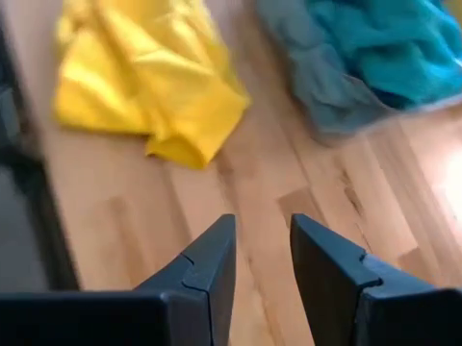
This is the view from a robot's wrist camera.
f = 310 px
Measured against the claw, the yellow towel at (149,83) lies left.
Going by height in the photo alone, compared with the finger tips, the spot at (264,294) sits lower.
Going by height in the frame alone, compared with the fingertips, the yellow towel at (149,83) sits higher.
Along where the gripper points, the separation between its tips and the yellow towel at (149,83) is 7.3 in.
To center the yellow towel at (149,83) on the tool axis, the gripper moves 3.4 in to the left and 1.4 in up.
